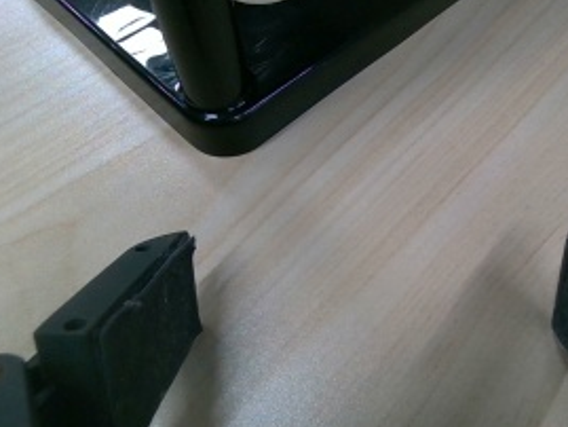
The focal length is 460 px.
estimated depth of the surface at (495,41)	14.3 centimeters
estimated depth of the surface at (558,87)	13.2 centimeters
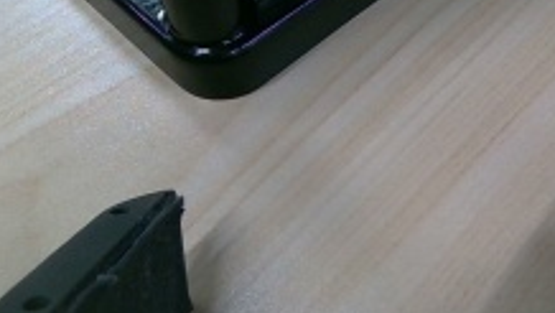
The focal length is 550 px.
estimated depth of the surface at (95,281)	6.8 centimeters
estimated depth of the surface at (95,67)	13.6 centimeters
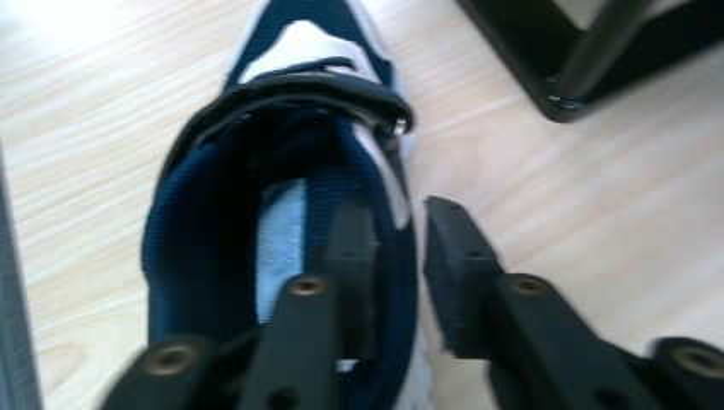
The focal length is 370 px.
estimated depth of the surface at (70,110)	21.6 centimeters
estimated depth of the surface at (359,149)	9.7 centimeters
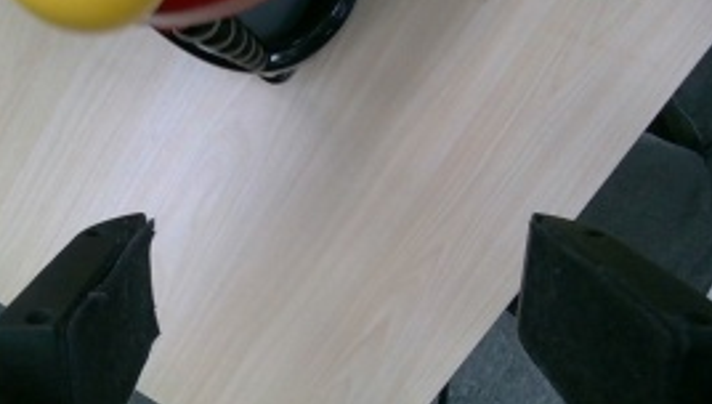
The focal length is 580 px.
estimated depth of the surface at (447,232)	45.8 centimeters
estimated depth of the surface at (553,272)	9.4 centimeters
